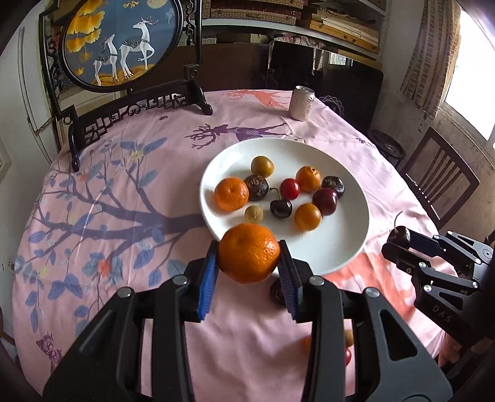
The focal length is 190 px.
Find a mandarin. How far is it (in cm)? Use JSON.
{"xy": [248, 247], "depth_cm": 10.5}
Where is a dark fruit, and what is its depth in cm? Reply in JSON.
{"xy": [325, 198], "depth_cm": 24.8}
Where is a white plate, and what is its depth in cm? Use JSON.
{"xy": [327, 247], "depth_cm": 23.6}
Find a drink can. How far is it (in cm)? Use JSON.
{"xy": [303, 95], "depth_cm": 43.4}
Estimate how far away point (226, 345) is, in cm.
15.5
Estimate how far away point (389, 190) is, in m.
0.323
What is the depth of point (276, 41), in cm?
81.7
